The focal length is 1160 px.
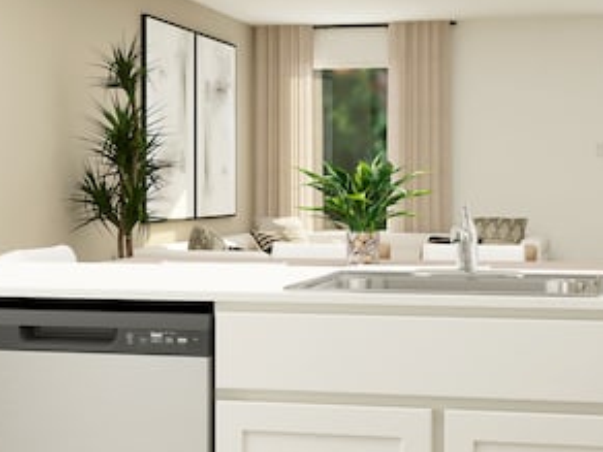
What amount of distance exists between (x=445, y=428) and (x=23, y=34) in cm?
457

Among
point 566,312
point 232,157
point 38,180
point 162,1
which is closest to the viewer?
point 566,312

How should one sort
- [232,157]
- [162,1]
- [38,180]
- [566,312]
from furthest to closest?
[232,157]
[162,1]
[38,180]
[566,312]

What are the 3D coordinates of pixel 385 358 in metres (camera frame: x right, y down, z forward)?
(0.17, 0.27, 2.39)

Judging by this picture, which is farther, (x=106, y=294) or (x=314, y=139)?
(x=314, y=139)

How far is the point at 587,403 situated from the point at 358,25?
27.2 ft

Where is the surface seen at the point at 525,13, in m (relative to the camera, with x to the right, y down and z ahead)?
(1.86, -1.76, 9.58)

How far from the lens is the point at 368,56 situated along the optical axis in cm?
1028

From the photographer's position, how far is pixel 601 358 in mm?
2302

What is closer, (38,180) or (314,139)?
(38,180)

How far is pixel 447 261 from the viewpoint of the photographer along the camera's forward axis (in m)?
5.75

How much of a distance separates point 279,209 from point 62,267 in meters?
7.42

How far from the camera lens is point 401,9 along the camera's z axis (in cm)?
932

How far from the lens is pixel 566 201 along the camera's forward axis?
9894 millimetres

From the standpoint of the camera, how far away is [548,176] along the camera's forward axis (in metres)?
9.94

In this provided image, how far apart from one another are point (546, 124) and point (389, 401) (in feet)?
25.9

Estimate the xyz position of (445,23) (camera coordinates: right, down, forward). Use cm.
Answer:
(124, -175, 1002)

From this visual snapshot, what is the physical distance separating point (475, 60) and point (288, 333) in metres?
7.99

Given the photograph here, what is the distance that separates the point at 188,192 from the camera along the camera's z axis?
8753 mm

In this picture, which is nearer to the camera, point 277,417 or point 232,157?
point 277,417

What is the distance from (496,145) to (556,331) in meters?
7.89

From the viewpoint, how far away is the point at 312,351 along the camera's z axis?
7.95 feet

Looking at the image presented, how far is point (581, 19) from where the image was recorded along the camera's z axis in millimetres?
9850
